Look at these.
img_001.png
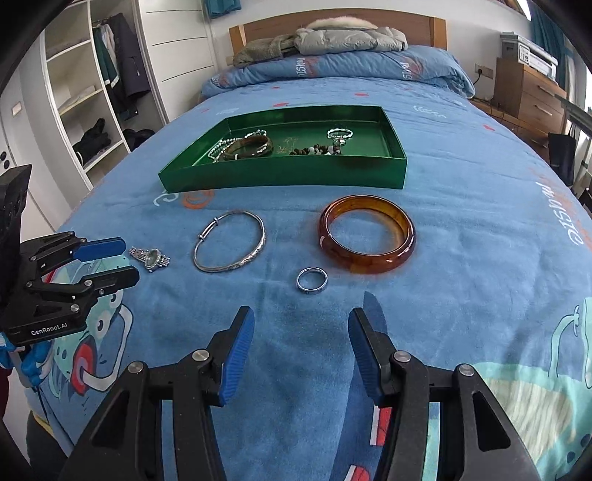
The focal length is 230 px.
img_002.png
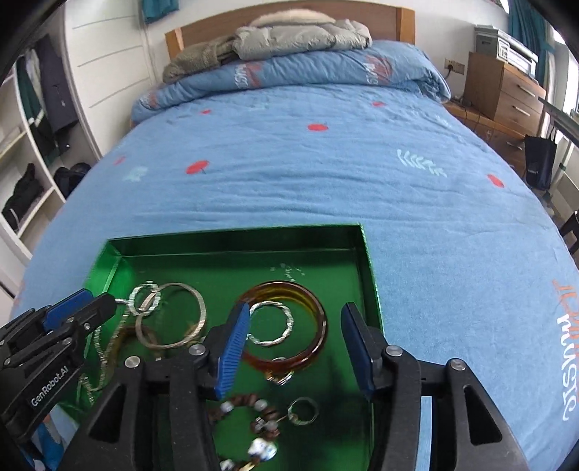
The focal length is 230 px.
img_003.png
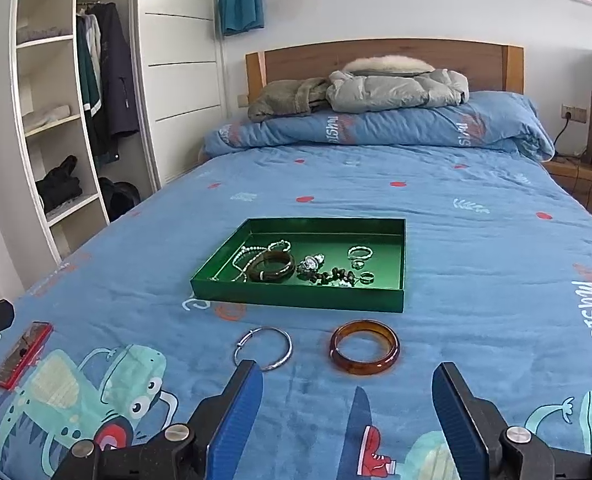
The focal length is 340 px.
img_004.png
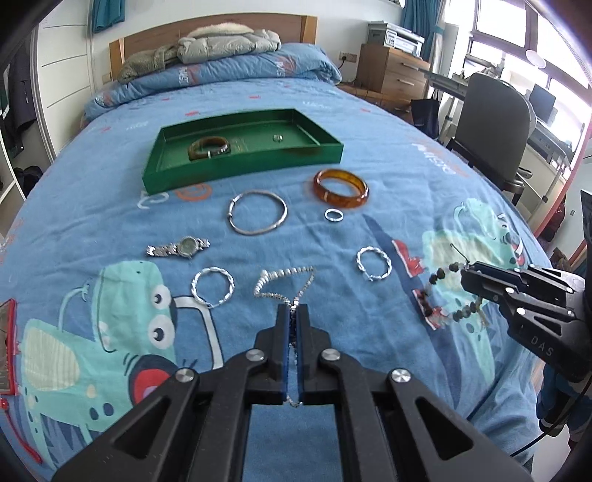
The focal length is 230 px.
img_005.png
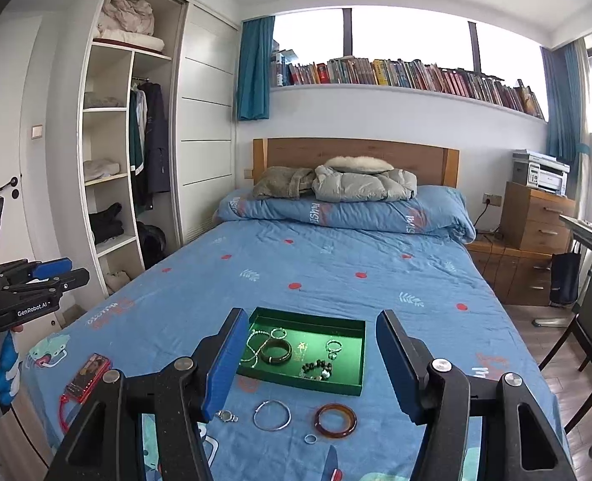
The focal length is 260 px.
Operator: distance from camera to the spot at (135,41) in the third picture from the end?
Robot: It's 132.7 centimetres away.
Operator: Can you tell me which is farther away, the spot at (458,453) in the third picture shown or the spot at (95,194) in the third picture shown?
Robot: The spot at (95,194) in the third picture shown is the farther one.
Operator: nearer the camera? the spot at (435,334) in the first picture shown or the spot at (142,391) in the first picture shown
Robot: Looks like the spot at (142,391) in the first picture shown.
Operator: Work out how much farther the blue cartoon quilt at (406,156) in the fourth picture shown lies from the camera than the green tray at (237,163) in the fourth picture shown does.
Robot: 13.1 centimetres behind.
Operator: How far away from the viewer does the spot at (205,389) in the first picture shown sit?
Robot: Depth: 6.1 centimetres.
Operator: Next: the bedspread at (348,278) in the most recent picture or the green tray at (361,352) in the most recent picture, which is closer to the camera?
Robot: Should be the green tray.
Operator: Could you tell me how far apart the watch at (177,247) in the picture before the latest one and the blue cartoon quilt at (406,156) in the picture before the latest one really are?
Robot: It's about 46.0 centimetres.
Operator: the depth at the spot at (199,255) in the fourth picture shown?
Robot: Maybe 21.7 centimetres.
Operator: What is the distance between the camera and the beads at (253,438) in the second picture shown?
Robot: About 10.9 centimetres.
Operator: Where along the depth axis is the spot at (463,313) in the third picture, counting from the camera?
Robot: 37.6 centimetres, roughly.
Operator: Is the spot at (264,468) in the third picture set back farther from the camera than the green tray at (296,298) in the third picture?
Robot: No
